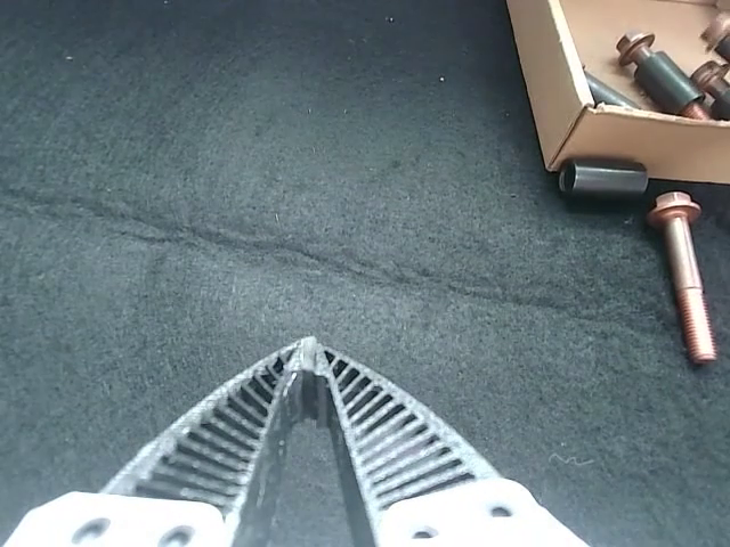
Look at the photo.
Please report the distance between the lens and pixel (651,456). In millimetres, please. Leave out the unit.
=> 182
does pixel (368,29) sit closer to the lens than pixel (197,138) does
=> No.
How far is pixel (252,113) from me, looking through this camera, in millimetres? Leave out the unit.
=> 241
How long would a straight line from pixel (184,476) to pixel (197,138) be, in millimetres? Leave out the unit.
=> 176
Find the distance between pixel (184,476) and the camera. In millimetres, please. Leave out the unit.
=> 85
